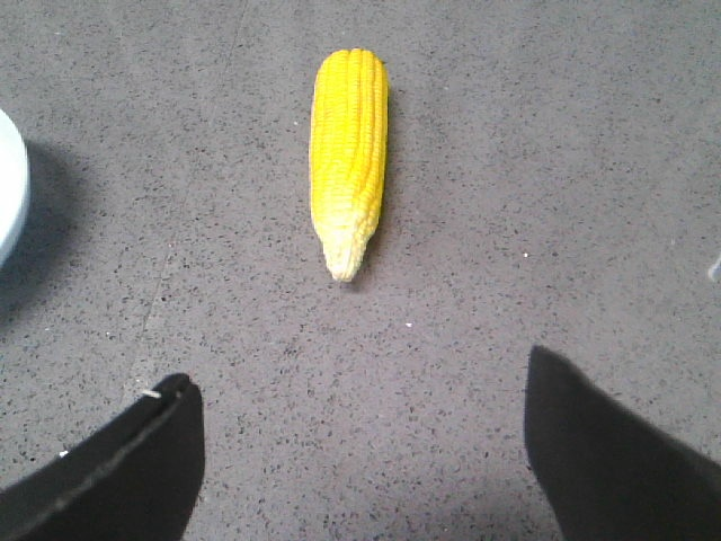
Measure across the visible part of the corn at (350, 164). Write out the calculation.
Physical size ≈ 4.5 cm
Edge pixels: (310, 162), (384, 167)
Size in pixels = √((384 − 310)² + (167 − 162)²) = 74 px
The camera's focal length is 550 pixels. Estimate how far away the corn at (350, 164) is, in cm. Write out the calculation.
Depth = focal length × physical size ÷ size in pixels = 550 × 4.5 ÷ 74 = 33.4 cm
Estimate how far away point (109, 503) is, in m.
0.077
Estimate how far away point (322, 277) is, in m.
0.332
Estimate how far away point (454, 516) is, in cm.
25.5
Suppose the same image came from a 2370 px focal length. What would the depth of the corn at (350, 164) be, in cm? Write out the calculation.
Depth = focal length × physical size ÷ size in pixels = 2370 × 4.5 ÷ 74 = 144.1 cm
